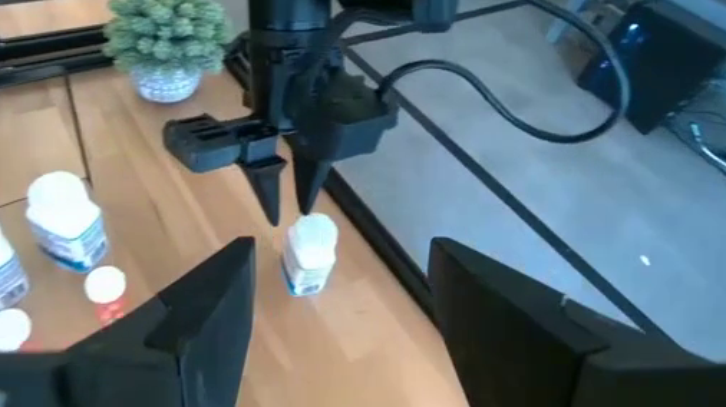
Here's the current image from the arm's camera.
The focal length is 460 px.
Operator: Going by the picture, should the white cap at (6, 327) be shifted left or right to make it more off-centre?
Robot: left
Operator: Would you disagree or agree with calling it a mistake to say the bottle at (63, 214) is right of the gripper from the camera's view?
Robot: agree
Operator: Starting from the middle of the photo, should the arm slide left or right to avoid the bottle at (63, 214)?
Robot: right
